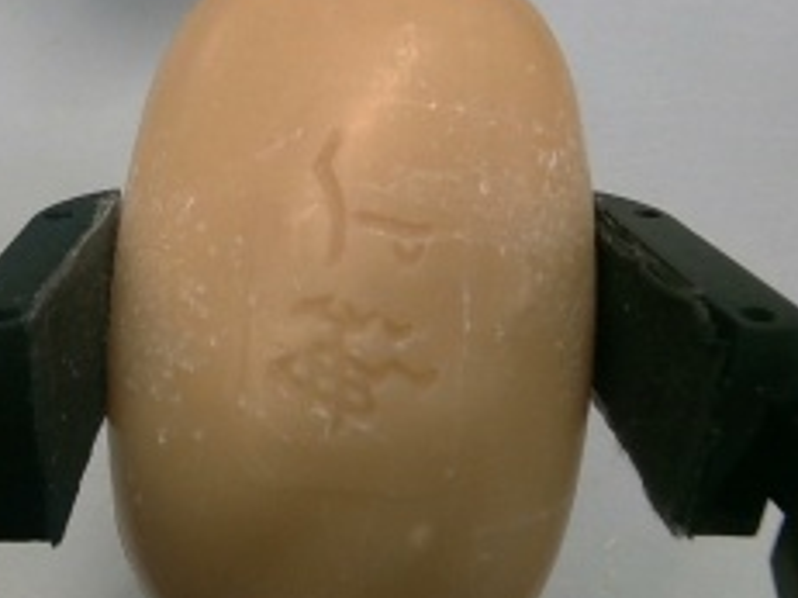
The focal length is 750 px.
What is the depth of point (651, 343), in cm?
8.5
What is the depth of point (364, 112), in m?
0.08
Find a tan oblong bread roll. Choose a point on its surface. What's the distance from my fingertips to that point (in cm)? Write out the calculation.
Where the fingertips would meet: pixel (330, 230), depth ≈ 10.8 cm
Tan oblong bread roll: pixel (350, 326), depth ≈ 7.7 cm
Forward = object depth − fingertip depth = 7.7 − 10.8 = -3.1 cm
Right of the fingertips ≈ 0.1 cm
Down from the fingertips ≈ 1.1 cm
Distance = √(forward² + right² + down²) = √((-3.1)² + 0.1² + 1.1²) = 3.3 cm
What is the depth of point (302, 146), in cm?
8.1
